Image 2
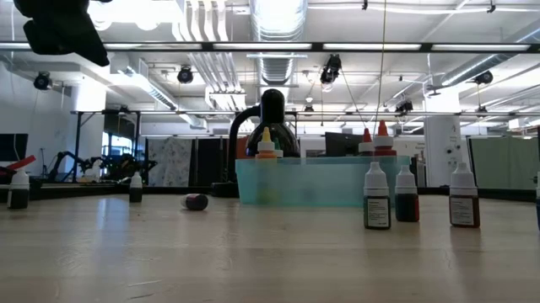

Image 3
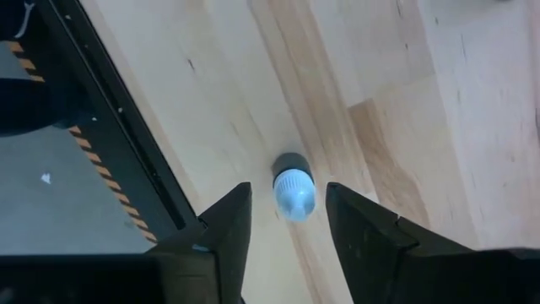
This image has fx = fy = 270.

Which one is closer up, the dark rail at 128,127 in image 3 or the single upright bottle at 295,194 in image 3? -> The single upright bottle.
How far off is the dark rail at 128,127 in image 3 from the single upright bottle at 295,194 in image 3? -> 3.7 inches.
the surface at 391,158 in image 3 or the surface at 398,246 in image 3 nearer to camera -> The surface at 398,246 in image 3.
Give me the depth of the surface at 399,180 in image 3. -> 5.7 inches.
